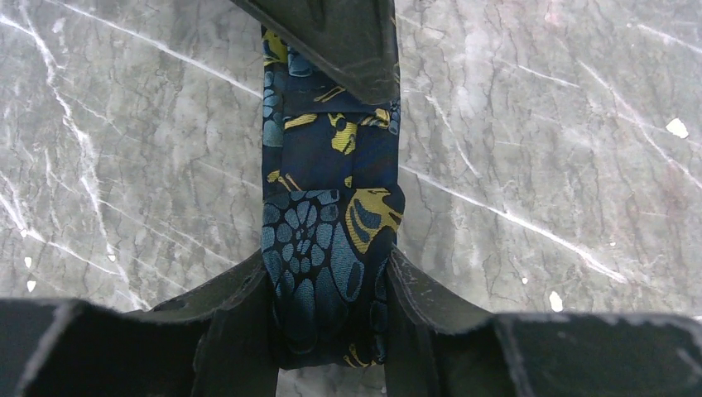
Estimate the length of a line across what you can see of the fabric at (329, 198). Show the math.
True size ≈ 5.2 cm
Edge pixels: (263, 198), (404, 198)
Apparent size = 404 − 263 = 141 px
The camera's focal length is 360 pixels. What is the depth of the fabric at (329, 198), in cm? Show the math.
Depth = focal length × true size ÷ apparent size = 360 × 5.2 ÷ 141 = 13.3 cm
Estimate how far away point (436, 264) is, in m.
0.16
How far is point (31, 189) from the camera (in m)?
0.16
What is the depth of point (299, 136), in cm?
13.1
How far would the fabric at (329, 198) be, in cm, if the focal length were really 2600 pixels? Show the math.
Depth = focal length × true size ÷ apparent size = 2600 × 5.2 ÷ 141 = 95.9 cm
